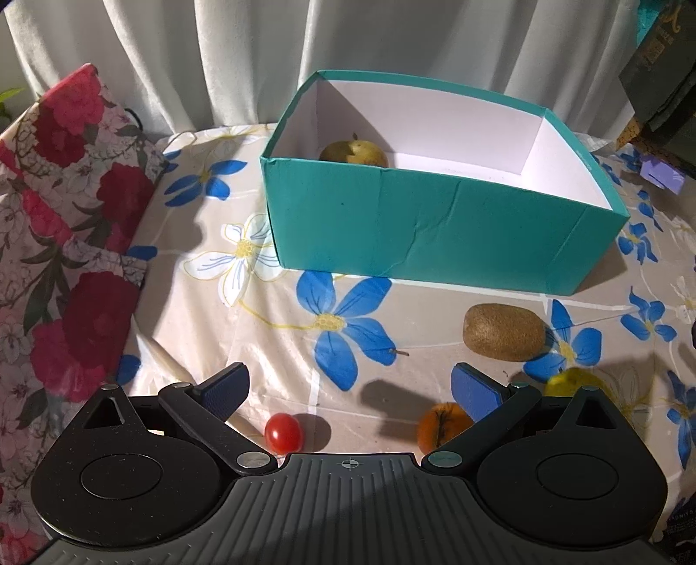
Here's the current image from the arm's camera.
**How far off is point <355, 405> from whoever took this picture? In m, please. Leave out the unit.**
0.212

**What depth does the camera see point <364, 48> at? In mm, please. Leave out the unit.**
362

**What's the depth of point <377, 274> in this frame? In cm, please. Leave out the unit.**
27.1

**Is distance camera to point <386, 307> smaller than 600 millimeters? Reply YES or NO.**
YES.

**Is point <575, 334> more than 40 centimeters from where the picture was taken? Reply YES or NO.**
NO.

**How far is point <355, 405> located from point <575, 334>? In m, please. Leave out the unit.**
0.212

